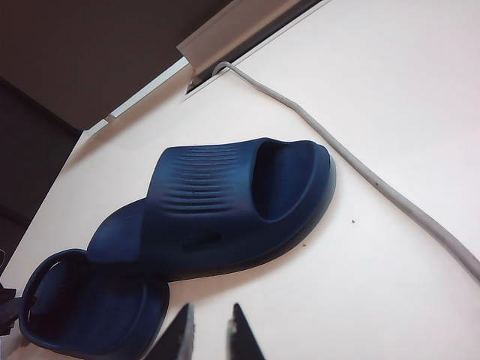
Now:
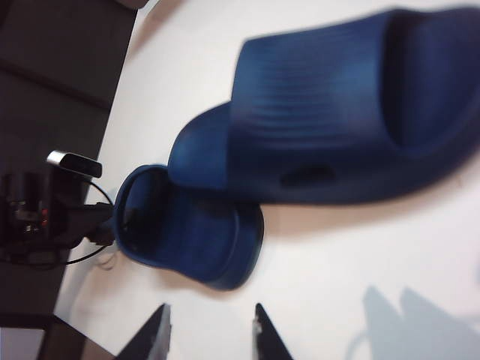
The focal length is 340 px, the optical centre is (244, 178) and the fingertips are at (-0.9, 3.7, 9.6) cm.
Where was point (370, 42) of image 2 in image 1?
[247, 153]
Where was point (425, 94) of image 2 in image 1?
[282, 189]
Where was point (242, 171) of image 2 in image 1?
[153, 241]
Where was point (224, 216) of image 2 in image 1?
[133, 293]
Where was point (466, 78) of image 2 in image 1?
[304, 178]
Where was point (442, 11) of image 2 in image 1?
[292, 141]
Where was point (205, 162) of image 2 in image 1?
[122, 242]
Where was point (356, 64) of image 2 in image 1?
[238, 165]
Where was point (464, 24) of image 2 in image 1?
[304, 149]
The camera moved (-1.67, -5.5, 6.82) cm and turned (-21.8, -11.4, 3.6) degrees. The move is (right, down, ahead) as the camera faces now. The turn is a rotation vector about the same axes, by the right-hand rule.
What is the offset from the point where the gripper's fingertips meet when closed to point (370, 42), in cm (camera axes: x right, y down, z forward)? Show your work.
Same point in image 1: (247, 153)
Lens distortion: small
Corrected for the turn = (247, 153) rotated by (21.8, 11.4, -3.6) degrees = (314, 7)
Disparity in x = 314 - 370 = -56 px
Pixels from centre = 314 - 244 = 70 px
Depth = (focal length * move right - pixels from centre * move ahead) / disparity = (340 * (-1.67) - 70 * 6.82) / (-56) = (-567.8 - 477.4) / (-56) = -1045.2 / (-56) = 18.7 cm
Right of the camera = (x - centre x) * depth / focal length = (370 - 244) * 18.7 / 340 = 6.9 cm
Down from the camera = (y - centre y) * depth / focal length = (42 - 178) * 18.7 / 340 = -7.5 cm
Offset = (right, down, depth) - fingertips = (6.9, -7.5, 18.7) - (-0.9, 3.7, 9.6) = (7.8, -11.2, 9.1) cm
Would the fingertips close on that exact spot? no
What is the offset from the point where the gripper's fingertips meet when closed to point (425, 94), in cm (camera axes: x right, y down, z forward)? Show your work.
Same point in image 1: (282, 189)
Lens distortion: small
Corrected for the turn = (282, 189) rotated by (21.8, 11.4, -3.6) degrees = (355, 46)
Disparity in x = 355 - 425 = -70 px
Pixels from centre = 355 - 244 = 111 px
Depth = (focal length * move right - pixels from centre * move ahead) / disparity = (340 * (-1.67) - 111 * 6.82) / (-70) = (-567.8 - 757.02) / (-70) = -1324.82 / (-70) = 18.9 cm
Right of the camera = (x - centre x) * depth / focal length = (425 - 244) * 18.9 / 340 = 10.1 cm
Down from the camera = (y - centre y) * depth / focal length = (94 - 178) * 18.9 / 340 = -4.7 cm
Offset = (right, down, depth) - fingertips = (10.1, -4.7, 18.9) - (-0.9, 3.7, 9.6) = (11.0, -8.4, 9.3) cm
Would the fingertips close on that exact spot? no
